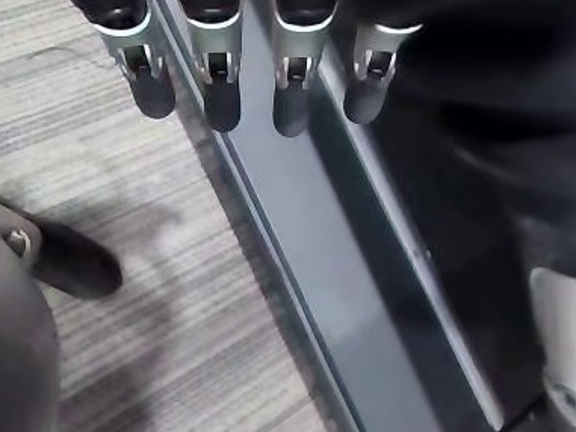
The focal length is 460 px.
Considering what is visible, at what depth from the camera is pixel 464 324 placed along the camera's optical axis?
0.540 metres

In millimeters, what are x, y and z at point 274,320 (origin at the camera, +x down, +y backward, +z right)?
(140, -606, -18)

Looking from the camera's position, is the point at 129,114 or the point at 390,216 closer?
the point at 390,216

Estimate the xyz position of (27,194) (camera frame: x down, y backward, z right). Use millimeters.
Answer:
(-25, -515, -294)

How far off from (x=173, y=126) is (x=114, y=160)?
0.085 meters

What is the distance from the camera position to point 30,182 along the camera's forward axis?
0.517 m

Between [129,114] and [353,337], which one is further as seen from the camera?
[129,114]

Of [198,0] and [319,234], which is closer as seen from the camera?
[198,0]

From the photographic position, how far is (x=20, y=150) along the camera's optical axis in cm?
51.6

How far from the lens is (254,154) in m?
0.475

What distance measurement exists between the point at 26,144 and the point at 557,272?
0.558 meters

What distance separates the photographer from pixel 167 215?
569 millimetres

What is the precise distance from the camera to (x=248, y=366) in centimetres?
58.8

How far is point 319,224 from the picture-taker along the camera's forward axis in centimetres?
49.1

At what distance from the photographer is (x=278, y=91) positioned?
0.516 feet

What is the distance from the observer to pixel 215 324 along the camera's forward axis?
0.578 m

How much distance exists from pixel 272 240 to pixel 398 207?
0.498 ft

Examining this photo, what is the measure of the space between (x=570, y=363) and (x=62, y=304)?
52.9 centimetres

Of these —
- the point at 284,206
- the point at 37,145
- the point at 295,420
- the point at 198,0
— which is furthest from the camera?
the point at 295,420

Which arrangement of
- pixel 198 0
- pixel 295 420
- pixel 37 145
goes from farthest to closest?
pixel 295 420, pixel 37 145, pixel 198 0

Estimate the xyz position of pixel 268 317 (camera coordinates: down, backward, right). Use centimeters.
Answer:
(13.5, -60.3, -2.6)

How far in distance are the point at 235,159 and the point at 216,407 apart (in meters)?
0.316

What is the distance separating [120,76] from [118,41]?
48.7 cm
